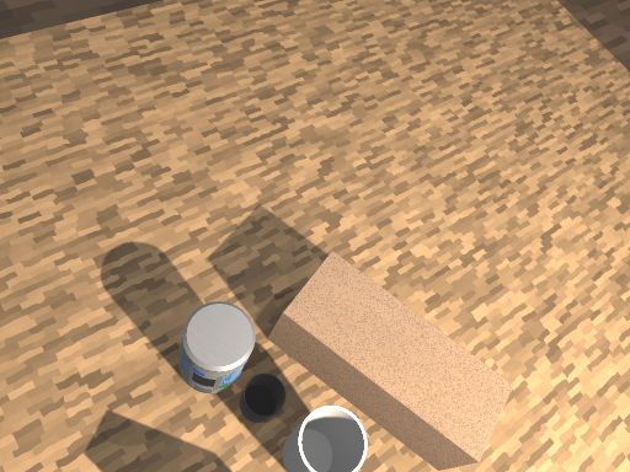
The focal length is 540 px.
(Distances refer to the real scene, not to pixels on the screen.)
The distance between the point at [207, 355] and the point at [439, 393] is 25.4 cm.
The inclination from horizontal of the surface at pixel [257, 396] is 0 deg.
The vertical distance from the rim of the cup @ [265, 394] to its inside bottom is 4.6 cm.
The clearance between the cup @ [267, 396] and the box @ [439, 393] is 4.5 cm.
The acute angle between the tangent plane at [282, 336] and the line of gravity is 0 deg.
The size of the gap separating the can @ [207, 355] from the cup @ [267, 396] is 1.3 cm.
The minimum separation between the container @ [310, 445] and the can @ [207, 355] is 8.3 cm.
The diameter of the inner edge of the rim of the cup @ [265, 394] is 4.5 cm.
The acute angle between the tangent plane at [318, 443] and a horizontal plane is 0 deg.
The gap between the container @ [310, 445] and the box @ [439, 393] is 4.4 cm.
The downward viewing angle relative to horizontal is 58 deg.
